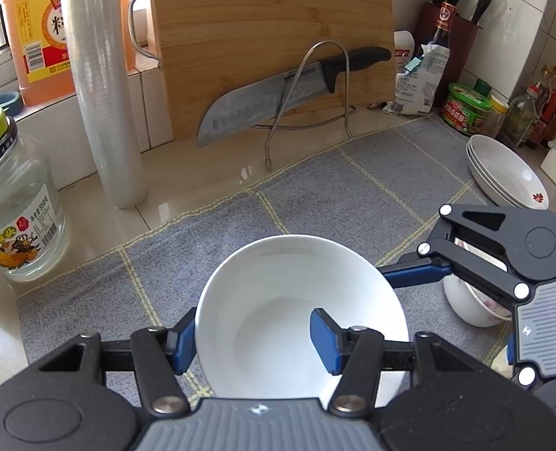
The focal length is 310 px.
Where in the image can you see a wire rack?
(286,96)

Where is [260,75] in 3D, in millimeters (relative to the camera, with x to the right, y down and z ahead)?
(-16, -162, 302)

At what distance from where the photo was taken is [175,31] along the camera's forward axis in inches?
9.18

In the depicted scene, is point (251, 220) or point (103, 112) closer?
point (103, 112)

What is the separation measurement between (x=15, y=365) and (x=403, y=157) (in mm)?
530

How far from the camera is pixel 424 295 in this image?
27.3cm

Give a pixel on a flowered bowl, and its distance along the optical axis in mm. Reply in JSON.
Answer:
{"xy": [469, 306], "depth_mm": 231}

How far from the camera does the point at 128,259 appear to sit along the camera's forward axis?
0.252 m

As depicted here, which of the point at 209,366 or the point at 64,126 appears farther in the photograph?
the point at 64,126

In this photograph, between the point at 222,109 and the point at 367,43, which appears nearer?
the point at 222,109

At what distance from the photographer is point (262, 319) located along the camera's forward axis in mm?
159

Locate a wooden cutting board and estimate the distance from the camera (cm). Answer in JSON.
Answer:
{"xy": [271, 25], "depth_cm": 28.3}

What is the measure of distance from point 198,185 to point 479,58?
2.261 feet

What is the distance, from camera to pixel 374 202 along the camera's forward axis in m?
0.347

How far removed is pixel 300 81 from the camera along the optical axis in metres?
0.325

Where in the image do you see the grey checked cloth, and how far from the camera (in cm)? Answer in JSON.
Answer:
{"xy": [345, 179], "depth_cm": 36.6}

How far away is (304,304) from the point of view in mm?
169

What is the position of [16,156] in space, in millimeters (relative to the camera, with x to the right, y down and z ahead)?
(-204, -59, 173)

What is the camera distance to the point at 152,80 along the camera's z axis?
0.297 m

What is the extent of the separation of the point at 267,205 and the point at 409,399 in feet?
0.871

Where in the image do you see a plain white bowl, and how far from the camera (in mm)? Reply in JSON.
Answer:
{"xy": [283, 294], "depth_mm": 168}

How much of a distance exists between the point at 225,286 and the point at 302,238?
0.159 feet
